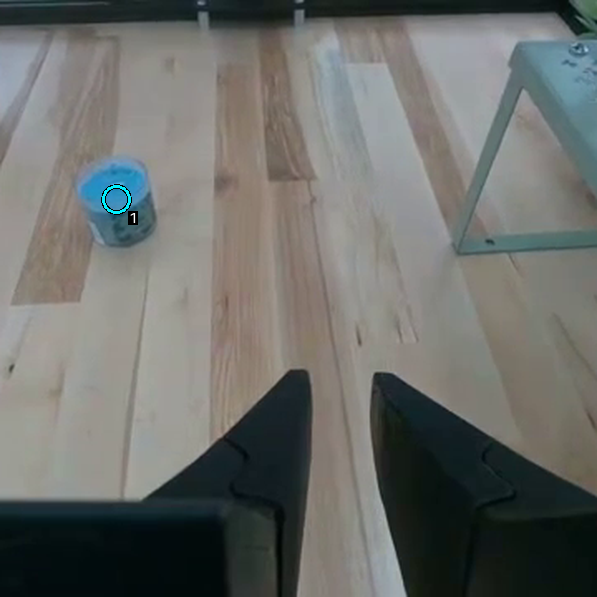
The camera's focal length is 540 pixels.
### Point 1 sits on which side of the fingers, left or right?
Left

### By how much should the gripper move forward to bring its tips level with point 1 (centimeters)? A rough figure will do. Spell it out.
Twenty-seven centimetres

